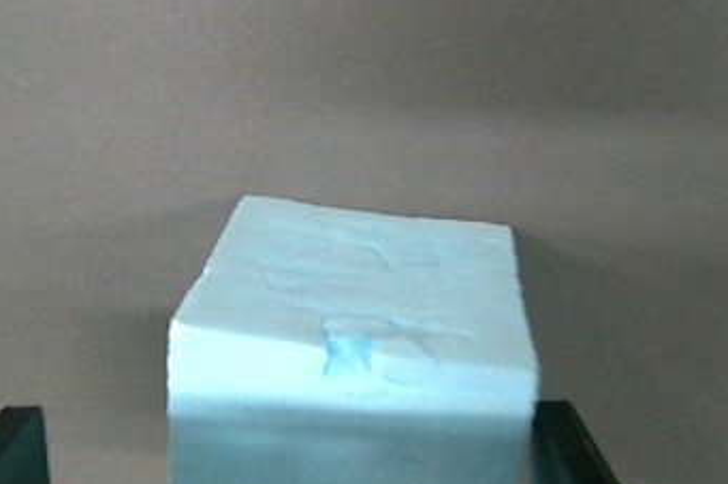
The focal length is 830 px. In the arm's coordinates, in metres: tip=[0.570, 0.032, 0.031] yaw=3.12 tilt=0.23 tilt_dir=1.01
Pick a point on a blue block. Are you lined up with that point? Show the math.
Blue block: at (353, 361)
Going straight down, the gripper lands at: (292, 458)
Offset right in the image ≈ 0.016 m
Offset up in the image ≈ 0.039 m
Image right, in the arm's axes = (cos(yaw), sin(yaw)) = (cos(3.12), sin(3.12)) = (-1.000, 0.022)
Image up, in the arm's axes = (-sin(yaw), cos(yaw)) = (-0.022, -1.000)
Move = offset right · image right + offset up · image up = 0.016 · (-1.000, 0.022) + 0.039 · (-0.022, -1.000) = (-0.017, -0.039) m
Goal = tip + move = (0.570, 0.032) + (-0.017, -0.039) = (0.553, -0.007) m
Distance to move = √((-0.017)² + (-0.039)²) = 0.043 m
Lined up (within 0.02 m)? 0.043 ≥ 0.02, so no
